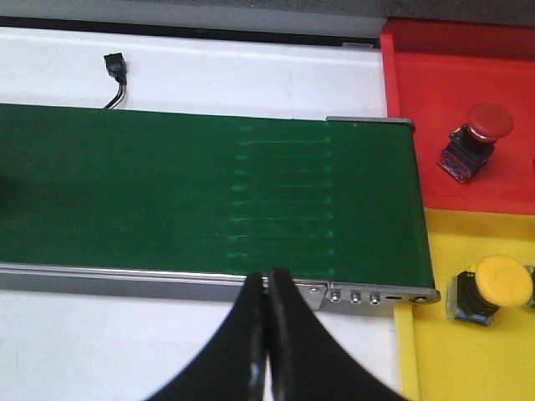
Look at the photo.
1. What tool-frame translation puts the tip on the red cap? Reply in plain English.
18.8cm to the right, 0.1cm up and 25.5cm forward from the fingertips.
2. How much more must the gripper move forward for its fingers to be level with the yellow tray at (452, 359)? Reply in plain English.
Around 16.6cm forward.
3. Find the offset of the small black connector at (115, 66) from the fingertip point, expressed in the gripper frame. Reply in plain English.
17.7cm to the left, 3.8cm up and 39.7cm forward to get there.
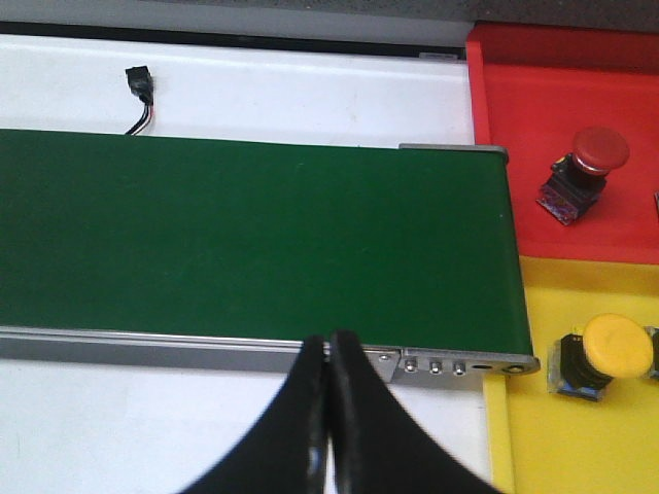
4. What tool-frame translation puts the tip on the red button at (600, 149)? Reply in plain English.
18.5cm to the right, 0.2cm up and 25.5cm forward from the fingertips.
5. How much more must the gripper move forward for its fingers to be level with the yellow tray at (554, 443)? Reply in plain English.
Around 16.6cm forward.
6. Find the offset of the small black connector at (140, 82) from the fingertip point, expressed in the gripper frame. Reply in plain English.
17.9cm to the left, 3.7cm up and 39.6cm forward to get there.
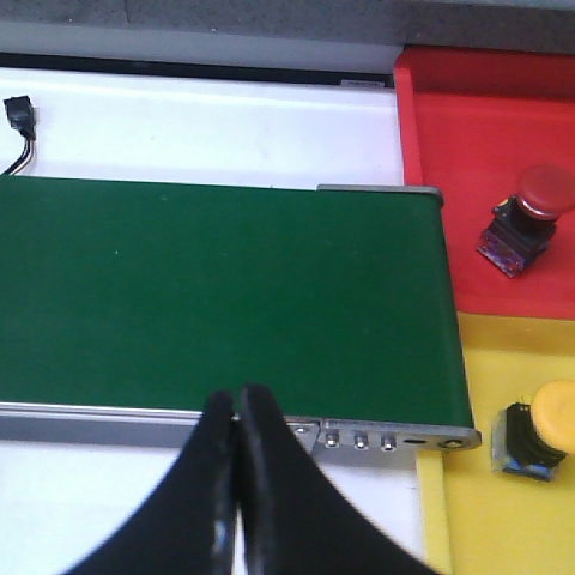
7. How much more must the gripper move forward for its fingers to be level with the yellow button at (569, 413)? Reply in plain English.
Around 15.0cm forward.
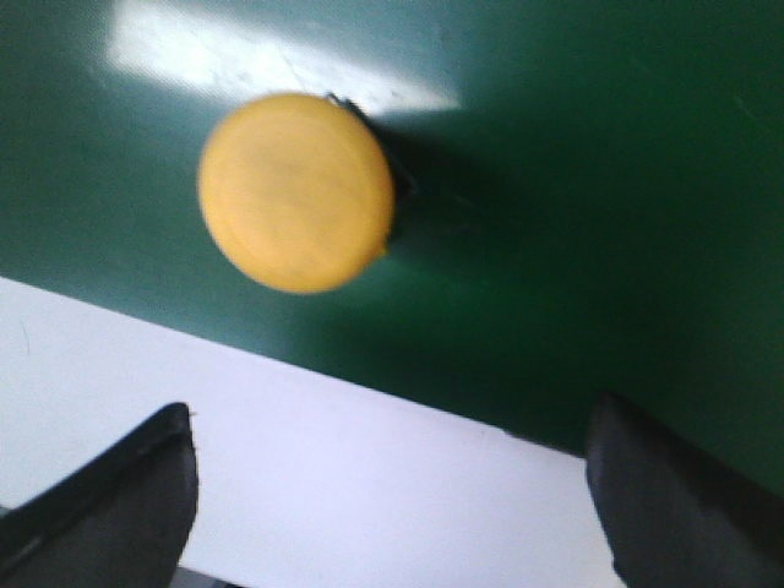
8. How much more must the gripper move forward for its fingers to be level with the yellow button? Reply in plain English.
Around 1.5cm forward.
